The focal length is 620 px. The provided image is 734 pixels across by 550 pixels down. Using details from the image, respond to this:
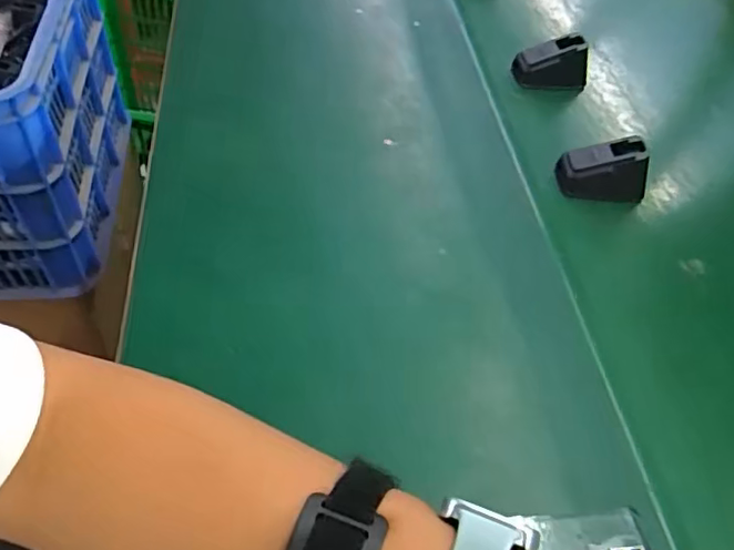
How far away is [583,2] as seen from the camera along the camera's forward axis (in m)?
1.30

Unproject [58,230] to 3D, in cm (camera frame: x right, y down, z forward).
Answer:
(-35.4, -5.1, 71.5)

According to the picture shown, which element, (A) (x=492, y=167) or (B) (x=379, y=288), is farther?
(A) (x=492, y=167)

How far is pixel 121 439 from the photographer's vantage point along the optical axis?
0.26 m

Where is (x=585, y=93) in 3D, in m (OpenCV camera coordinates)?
(0.208, -0.173, 0.593)

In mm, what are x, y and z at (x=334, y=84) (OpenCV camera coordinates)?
(-31, -179, 588)

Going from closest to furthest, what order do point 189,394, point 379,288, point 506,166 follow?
point 189,394 < point 379,288 < point 506,166

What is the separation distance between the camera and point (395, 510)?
258 mm

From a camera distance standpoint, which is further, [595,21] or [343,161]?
[595,21]

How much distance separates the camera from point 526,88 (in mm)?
597

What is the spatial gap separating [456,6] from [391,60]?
135mm

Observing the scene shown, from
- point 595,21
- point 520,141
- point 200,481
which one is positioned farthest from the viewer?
point 595,21

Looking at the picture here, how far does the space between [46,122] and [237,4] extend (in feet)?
0.79

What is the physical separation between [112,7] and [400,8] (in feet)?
3.28

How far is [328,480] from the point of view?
26.6 centimetres

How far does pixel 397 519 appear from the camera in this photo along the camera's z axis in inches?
10.01

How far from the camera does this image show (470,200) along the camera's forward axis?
1.534 ft

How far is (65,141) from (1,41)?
0.553 feet

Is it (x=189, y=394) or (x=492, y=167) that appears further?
(x=492, y=167)

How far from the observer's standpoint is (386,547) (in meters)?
0.24

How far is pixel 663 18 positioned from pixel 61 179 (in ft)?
3.49

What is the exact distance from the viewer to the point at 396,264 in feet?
1.45

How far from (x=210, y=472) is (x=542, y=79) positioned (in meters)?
0.49
